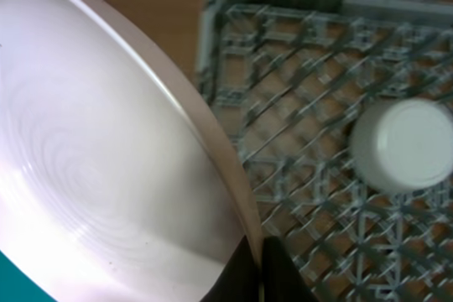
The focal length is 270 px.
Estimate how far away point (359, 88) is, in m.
0.377
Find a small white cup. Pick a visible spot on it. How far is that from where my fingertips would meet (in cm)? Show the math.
Where the fingertips would meet: pixel (259, 250), depth ≈ 9.5 cm
Small white cup: pixel (407, 135), depth ≈ 28.9 cm
Forward = object depth − fingertip depth = 28.9 − 9.5 = 19.4 cm
Right of the fingertips ≈ 15.7 cm
Down from the fingertips ≈ -5.0 cm
Straight-line distance = √(forward² + right² + down²) = √(19.4² + 15.7² + (-5.0)²) = 25.5 cm
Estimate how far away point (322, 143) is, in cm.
37.0
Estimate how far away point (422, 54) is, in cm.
38.1
